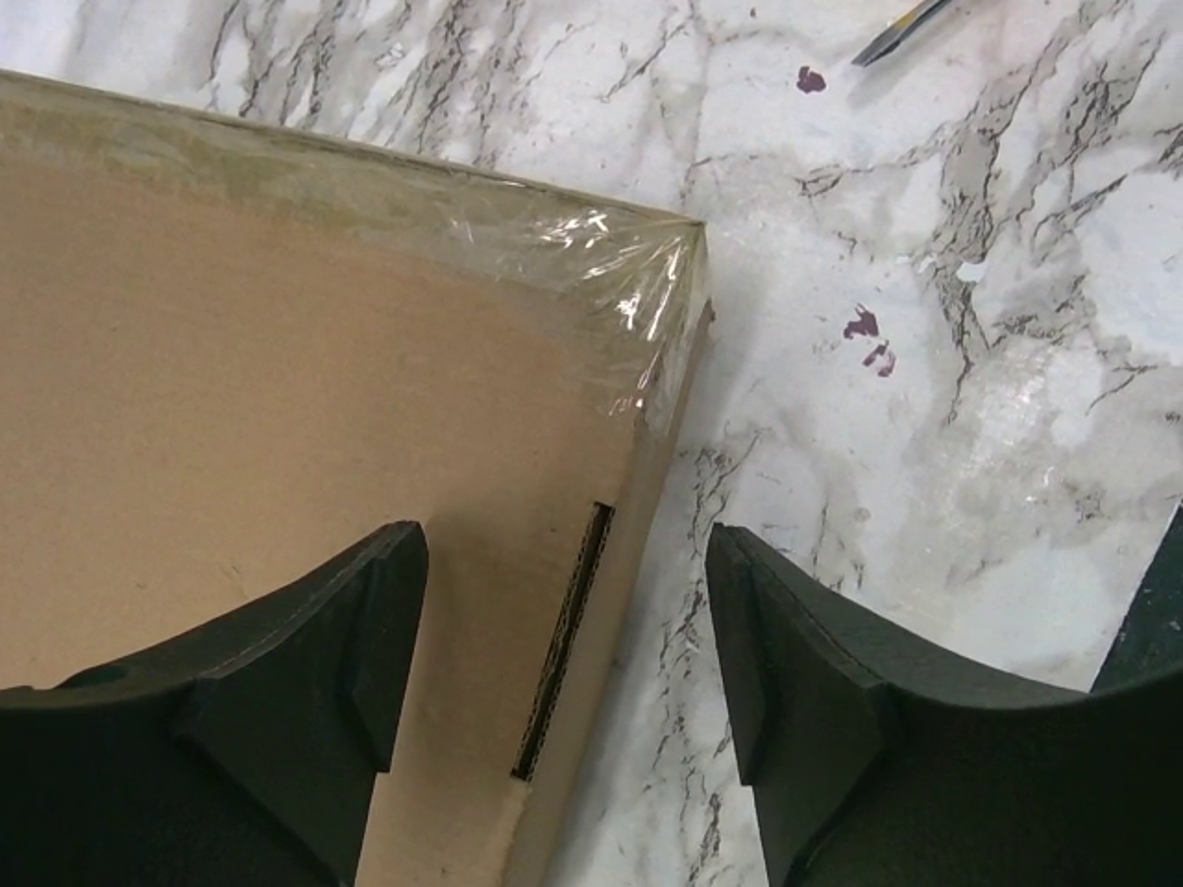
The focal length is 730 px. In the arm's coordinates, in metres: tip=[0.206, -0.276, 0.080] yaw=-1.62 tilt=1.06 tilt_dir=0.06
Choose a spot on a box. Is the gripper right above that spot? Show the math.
Box: pixel (281, 342)
Where the gripper would land: (568, 545)
Gap right in the image ≈ -0.068 m
Gap up in the image ≈ 0.048 m
Image right, in the arm's axes = (cos(yaw), sin(yaw)) = (cos(-1.62), sin(-1.62)) = (-0.049, -0.999)
Image up, in the arm's axes = (-sin(yaw), cos(yaw)) = (0.999, -0.049)
Move = gap right × image right + gap up × image up = -0.068 × (-0.049, -0.999) + 0.048 × (0.999, -0.049) = (0.051, 0.066) m
Goal = tip + move = (0.206, -0.276) + (0.051, 0.066) = (0.257, -0.210) m
Length of the move = √(0.051² + 0.066²) = 0.083 m
Lined up (within 0.02 m)? 0.083 ≥ 0.02, so no
